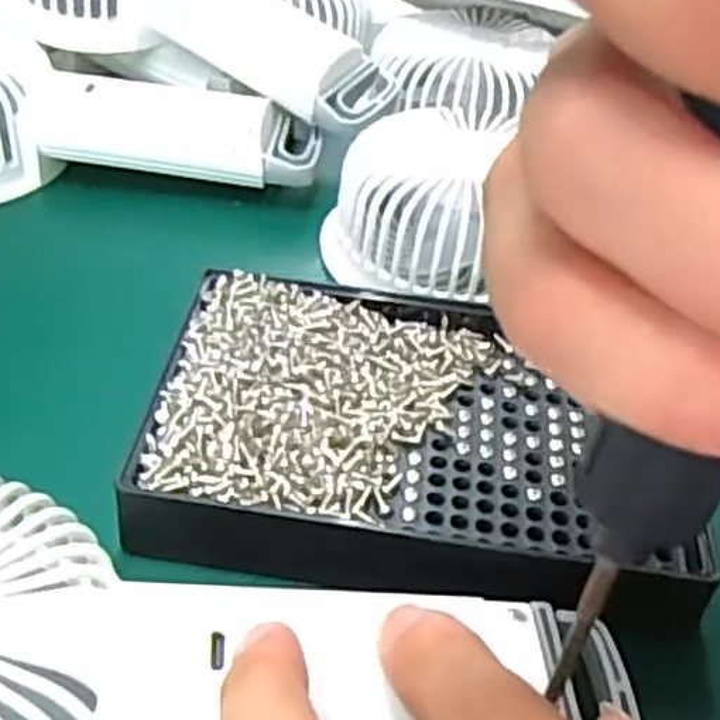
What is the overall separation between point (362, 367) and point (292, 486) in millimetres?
48

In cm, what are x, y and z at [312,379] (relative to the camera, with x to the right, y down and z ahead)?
(-1.3, 0.5, 24.5)

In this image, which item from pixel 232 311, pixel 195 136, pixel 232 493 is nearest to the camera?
pixel 232 493

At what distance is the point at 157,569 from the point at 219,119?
0.590 feet

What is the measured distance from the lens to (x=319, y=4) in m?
0.400

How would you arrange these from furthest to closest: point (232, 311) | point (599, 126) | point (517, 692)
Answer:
point (232, 311) → point (517, 692) → point (599, 126)

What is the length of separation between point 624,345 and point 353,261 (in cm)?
19.9

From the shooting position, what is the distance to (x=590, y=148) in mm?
105

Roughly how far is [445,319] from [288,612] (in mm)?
112

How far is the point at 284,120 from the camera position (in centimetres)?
34.7

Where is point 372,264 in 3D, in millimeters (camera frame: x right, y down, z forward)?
(4, -31, 302)

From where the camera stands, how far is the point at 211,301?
0.859ft

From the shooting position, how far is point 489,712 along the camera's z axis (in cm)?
13.3

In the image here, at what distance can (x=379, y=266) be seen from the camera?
0.300m

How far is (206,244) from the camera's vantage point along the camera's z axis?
345 millimetres

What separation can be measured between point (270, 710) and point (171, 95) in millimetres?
264

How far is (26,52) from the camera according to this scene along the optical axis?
1.117 ft

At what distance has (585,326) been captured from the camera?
115 mm

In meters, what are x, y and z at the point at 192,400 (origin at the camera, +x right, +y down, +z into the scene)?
(-0.042, 0.010, 0.233)

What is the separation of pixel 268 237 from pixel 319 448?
0.138 metres

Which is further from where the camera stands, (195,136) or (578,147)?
(195,136)

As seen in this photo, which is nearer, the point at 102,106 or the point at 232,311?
the point at 232,311

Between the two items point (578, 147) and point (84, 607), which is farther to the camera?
point (84, 607)
